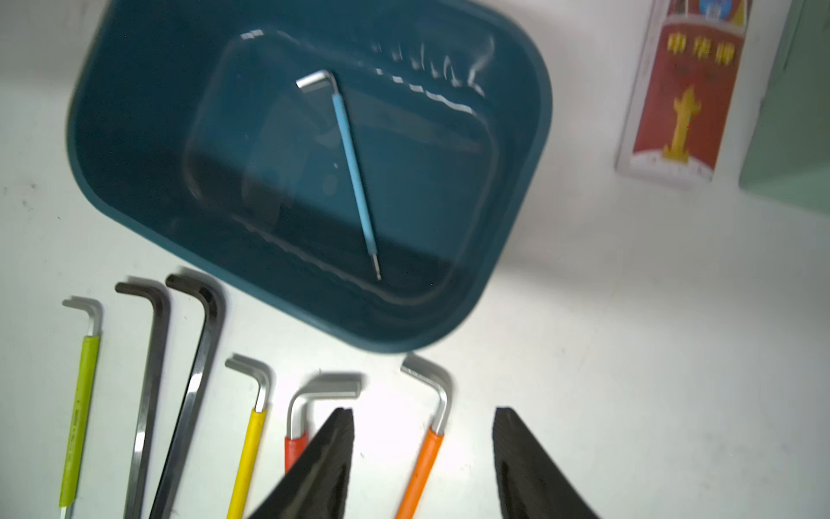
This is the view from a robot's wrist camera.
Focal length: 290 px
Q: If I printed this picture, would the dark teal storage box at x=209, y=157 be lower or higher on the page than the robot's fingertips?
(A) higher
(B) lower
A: A
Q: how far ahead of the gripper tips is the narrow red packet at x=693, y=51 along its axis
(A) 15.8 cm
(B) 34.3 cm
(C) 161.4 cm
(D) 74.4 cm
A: A
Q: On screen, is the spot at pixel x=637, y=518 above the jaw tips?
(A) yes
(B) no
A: B
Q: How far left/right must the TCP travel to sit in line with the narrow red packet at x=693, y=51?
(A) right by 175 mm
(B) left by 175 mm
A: A
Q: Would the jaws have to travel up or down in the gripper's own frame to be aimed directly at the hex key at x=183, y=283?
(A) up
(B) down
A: B
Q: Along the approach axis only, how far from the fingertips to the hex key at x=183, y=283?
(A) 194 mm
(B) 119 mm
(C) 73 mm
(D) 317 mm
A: B
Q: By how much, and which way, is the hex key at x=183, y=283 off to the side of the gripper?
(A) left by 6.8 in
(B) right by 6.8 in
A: A
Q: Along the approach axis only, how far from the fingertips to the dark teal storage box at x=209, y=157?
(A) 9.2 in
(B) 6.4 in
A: B
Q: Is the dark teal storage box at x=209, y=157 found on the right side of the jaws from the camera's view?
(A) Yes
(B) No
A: B
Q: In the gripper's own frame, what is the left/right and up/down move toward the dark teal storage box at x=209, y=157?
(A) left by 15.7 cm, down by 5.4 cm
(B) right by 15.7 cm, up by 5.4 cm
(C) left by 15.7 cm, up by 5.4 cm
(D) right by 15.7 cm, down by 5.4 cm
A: C
